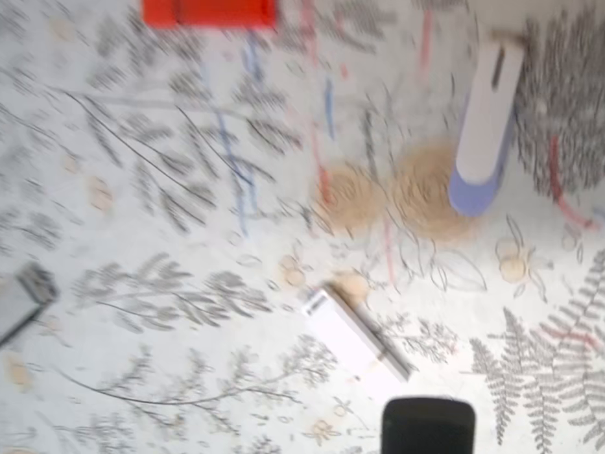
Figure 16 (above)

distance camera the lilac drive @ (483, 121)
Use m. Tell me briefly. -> 0.154 m, roughly.
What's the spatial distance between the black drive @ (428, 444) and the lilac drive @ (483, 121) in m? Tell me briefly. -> approx 0.116 m
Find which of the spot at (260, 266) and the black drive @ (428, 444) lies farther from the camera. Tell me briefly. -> The spot at (260, 266), I'd say.
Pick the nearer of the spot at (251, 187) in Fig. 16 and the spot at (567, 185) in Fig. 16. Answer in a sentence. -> I'd say the spot at (567, 185) in Fig. 16.
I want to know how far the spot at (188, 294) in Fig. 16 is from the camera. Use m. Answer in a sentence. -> It's 0.234 m away.
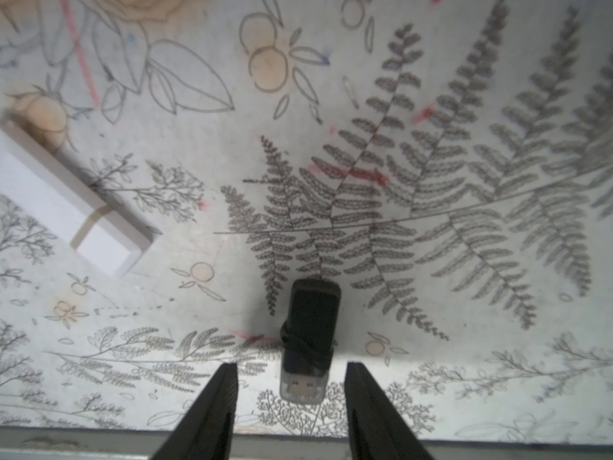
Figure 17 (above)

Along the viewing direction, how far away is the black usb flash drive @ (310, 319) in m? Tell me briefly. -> Estimated at 0.094 m.
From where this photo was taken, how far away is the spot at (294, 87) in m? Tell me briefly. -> Roughly 0.072 m.
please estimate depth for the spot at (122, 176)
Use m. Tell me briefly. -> About 0.081 m.
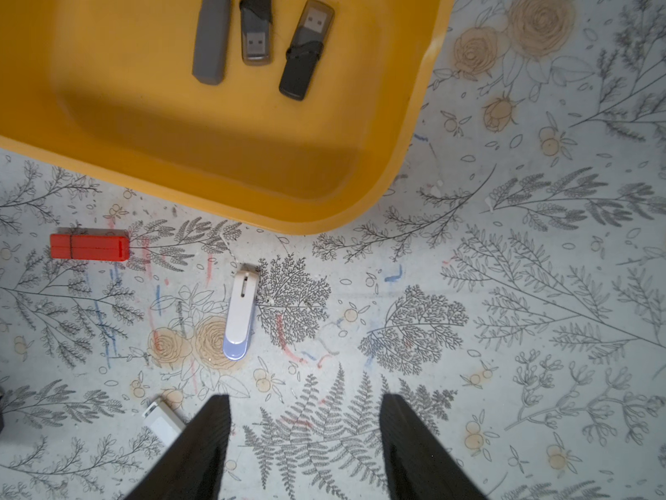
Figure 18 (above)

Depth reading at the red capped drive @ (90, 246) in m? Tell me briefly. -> 0.183 m from the camera.
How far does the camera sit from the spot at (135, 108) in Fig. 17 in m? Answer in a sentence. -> I'd estimate 0.074 m.
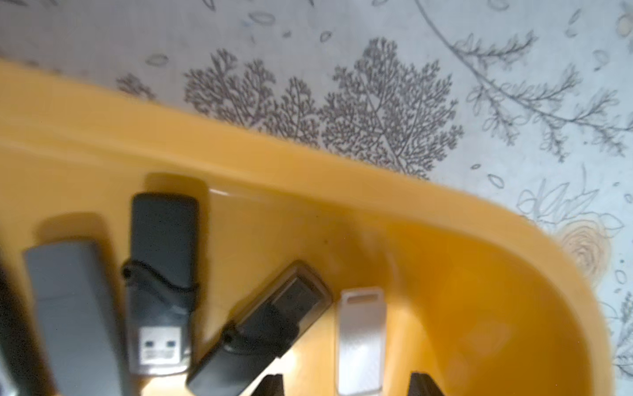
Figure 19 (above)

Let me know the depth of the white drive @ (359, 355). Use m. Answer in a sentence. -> It's 0.105 m away.
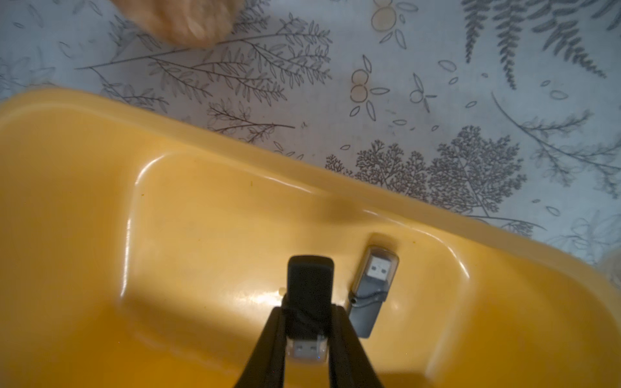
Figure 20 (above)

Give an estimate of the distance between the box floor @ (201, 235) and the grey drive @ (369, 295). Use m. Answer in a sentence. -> I get 0.111 m.
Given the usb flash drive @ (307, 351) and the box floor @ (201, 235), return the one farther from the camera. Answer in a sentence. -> The farther one is the box floor.
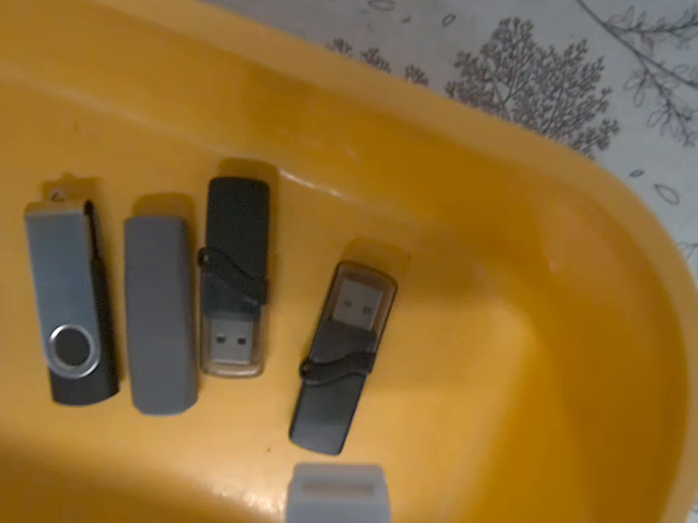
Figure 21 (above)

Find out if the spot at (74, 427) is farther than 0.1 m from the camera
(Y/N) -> Y
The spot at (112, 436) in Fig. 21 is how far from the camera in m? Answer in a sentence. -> The depth is 0.154 m.
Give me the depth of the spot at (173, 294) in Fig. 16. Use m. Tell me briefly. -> Close to 0.237 m.
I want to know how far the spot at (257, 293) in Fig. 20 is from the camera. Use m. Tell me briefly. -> About 0.145 m.
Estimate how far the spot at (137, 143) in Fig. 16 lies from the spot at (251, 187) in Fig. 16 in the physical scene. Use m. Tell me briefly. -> Straight line: 0.058 m.
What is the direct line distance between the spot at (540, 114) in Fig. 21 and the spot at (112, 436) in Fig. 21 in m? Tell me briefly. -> ~0.162 m
